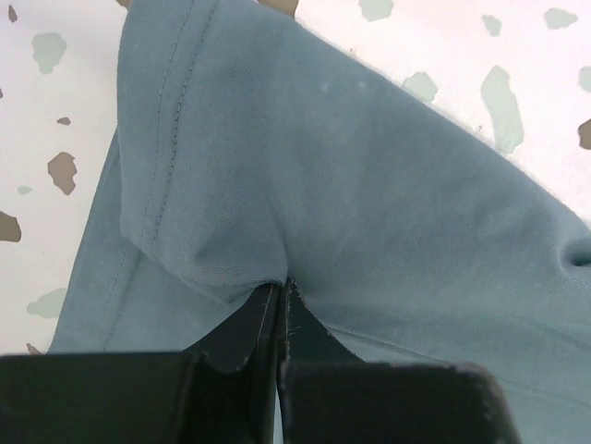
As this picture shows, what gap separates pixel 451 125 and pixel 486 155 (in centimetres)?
1.8

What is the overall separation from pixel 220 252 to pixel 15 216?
0.296 feet

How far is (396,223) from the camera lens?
143 mm

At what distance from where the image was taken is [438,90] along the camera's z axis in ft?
0.43

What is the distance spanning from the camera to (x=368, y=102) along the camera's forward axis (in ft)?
0.44

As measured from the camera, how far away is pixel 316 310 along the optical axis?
15.8cm

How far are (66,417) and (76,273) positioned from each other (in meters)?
0.15

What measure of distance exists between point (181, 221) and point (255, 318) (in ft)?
0.21

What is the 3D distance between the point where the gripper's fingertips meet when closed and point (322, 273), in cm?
1.8

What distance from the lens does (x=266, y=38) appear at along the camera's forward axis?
12.9 cm

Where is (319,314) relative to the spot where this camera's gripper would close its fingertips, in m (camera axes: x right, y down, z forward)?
(0.016, 0.015, 0.010)

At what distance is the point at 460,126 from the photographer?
0.14 meters

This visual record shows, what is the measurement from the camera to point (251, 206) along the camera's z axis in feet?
0.48

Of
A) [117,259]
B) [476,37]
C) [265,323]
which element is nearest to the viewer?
[265,323]

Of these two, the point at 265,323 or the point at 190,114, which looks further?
the point at 190,114

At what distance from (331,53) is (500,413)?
0.13 m

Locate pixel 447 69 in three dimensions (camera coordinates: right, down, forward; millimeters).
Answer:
(53, -57, 131)

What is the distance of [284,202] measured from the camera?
146mm

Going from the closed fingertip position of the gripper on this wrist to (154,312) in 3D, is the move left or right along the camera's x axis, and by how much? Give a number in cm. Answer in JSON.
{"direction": "left", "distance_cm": 5.8}

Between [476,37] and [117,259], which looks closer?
[476,37]

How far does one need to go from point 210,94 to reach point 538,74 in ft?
0.40

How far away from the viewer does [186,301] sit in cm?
15.8

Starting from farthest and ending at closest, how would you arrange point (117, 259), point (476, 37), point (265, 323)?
point (117, 259), point (476, 37), point (265, 323)

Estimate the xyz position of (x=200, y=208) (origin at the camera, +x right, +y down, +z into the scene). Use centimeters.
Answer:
(-4.0, -0.7, 14.3)

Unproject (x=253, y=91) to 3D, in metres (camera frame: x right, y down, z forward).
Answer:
(-0.018, -0.050, 0.135)

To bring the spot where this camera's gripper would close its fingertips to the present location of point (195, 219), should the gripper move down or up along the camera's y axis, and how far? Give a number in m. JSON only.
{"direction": "up", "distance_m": 0.027}
